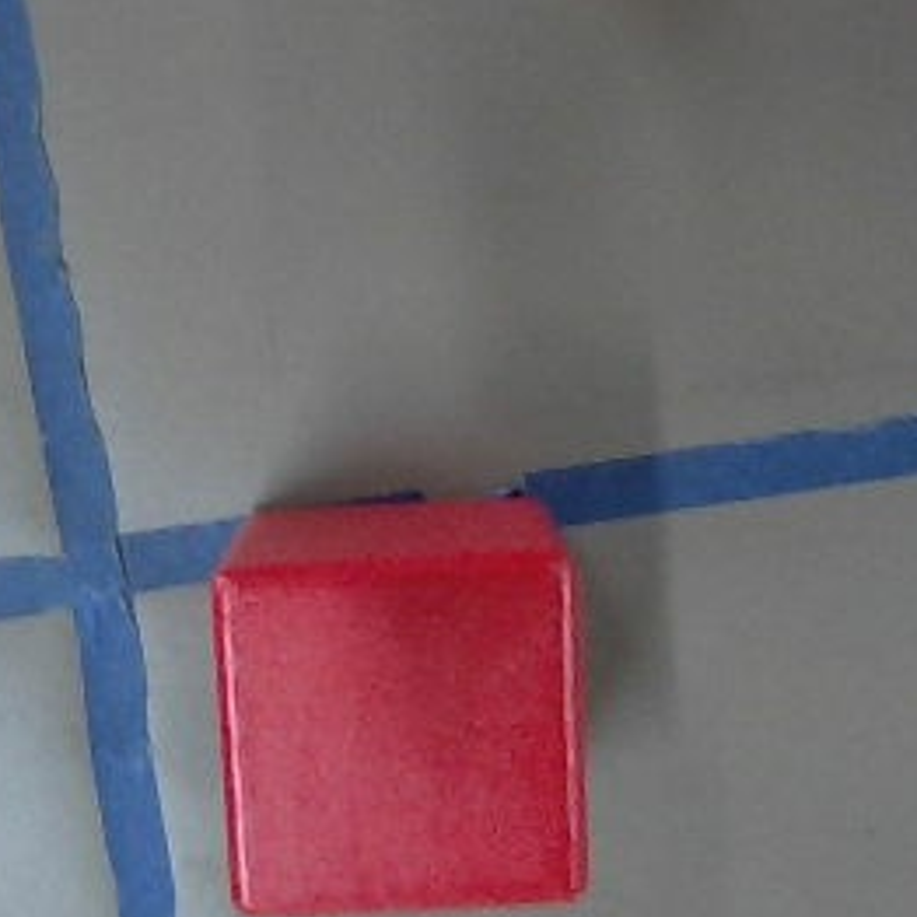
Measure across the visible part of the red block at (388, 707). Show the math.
Physical size: about 4.8 cm
Opposite edges: (223, 717), (583, 696)
Size in the image = sqrt((583 - 223)^2 + (717 - 696)^2) = 361 px
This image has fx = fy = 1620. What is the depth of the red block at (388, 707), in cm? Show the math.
Distance from the camera = focal length * physical size / size in the image = 1620 * 4.8 / 361 = 21.5 cm
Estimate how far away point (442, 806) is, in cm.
21.9
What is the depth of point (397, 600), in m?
0.214
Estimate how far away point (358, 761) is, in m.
0.217
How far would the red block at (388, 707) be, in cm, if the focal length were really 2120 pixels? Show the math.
Distance from the camera = focal length * physical size / size in the image = 2120 * 4.8 / 361 = 28.2 cm
